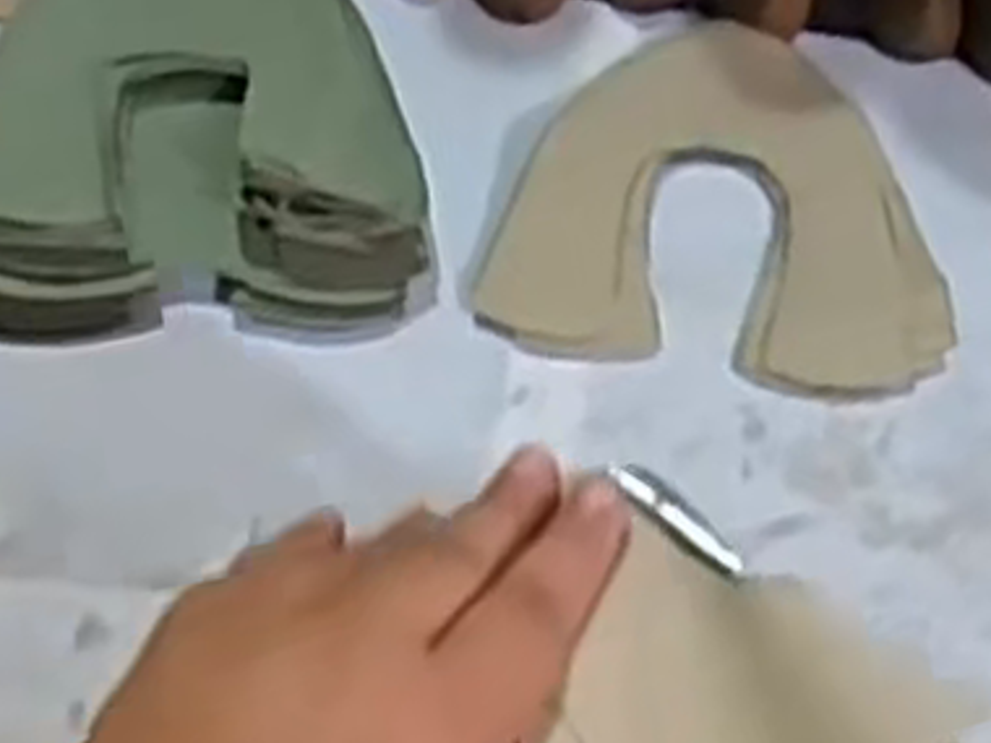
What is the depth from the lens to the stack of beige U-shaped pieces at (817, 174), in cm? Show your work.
Opposite edges: (473, 291), (950, 291)
True size across the line of sight ≈ 18.7 cm
Size in pixels = 950 - 473 = 477 px
Focal length ≈ 1960 px
Depth = focal length × true size / size in pixels = 1960 × 18.7 / 477 = 76.8 cm
